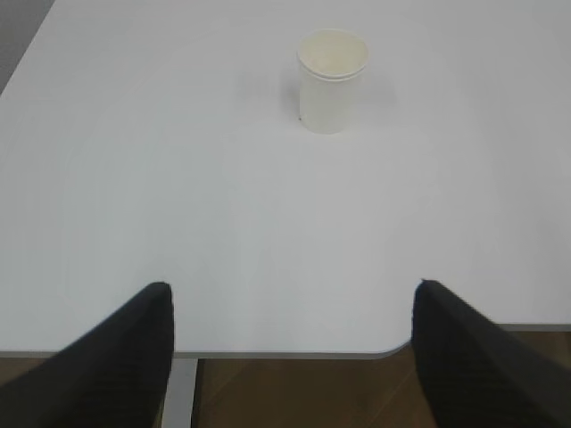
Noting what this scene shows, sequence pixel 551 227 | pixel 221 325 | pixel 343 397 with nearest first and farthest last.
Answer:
1. pixel 221 325
2. pixel 551 227
3. pixel 343 397

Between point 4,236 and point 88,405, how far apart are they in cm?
37.3

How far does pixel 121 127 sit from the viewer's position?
0.46 m

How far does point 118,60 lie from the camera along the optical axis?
1.724 ft

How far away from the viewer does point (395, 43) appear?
0.57 meters

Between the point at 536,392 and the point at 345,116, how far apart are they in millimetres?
413

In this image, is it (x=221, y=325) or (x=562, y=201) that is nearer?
(x=221, y=325)

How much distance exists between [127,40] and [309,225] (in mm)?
341

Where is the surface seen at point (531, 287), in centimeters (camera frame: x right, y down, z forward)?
(21.0, 7.5, 37.8)

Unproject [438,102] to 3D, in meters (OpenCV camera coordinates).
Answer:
(0.177, -0.112, 0.510)

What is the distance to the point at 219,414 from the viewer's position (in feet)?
3.03

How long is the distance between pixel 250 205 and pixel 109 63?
0.862 feet

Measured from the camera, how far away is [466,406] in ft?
0.28

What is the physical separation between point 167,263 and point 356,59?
269 mm

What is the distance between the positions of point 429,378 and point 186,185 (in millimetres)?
349

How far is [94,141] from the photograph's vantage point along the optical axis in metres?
0.45

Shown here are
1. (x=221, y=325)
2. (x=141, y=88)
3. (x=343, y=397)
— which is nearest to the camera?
(x=221, y=325)

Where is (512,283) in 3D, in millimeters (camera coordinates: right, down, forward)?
(194, 72, 379)

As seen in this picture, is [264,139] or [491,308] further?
[264,139]

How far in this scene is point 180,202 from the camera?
41.1cm

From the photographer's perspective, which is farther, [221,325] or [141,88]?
[141,88]

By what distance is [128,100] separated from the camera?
1.597ft

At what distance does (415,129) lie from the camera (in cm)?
48.2
